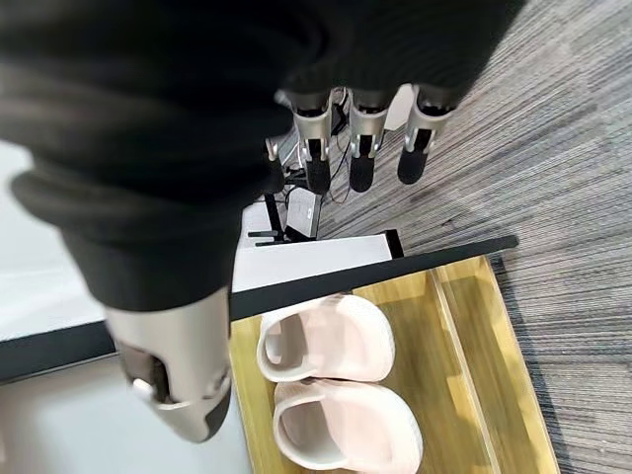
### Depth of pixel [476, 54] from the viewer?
0.065 m.

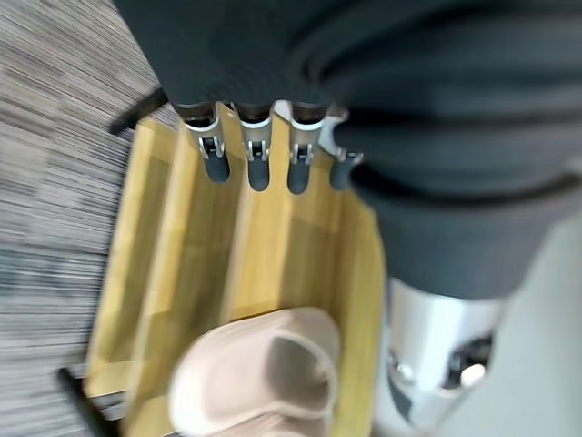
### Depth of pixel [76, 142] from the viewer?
0.526 m.

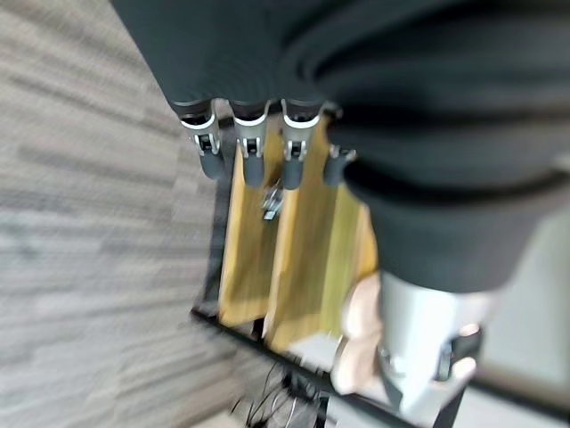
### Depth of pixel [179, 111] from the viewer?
0.109 m.

